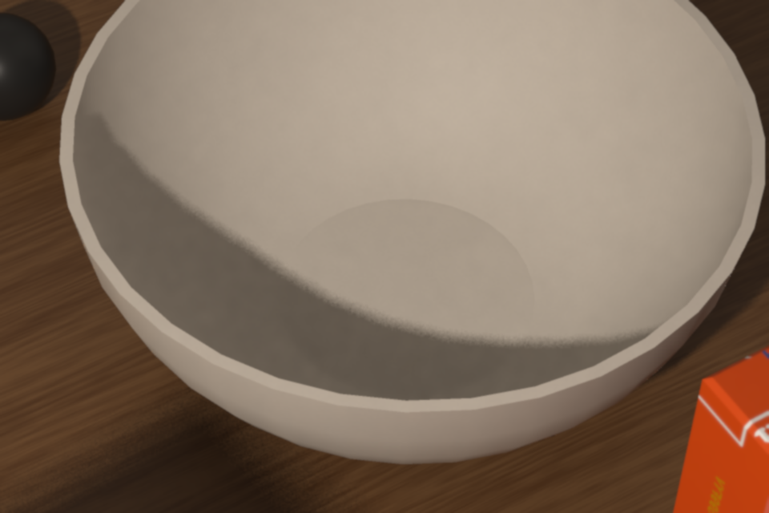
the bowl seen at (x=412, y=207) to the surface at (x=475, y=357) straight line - 2 in.
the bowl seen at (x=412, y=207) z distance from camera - 22 in.
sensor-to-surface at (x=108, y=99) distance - 20 in.
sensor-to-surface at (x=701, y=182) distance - 20 in.
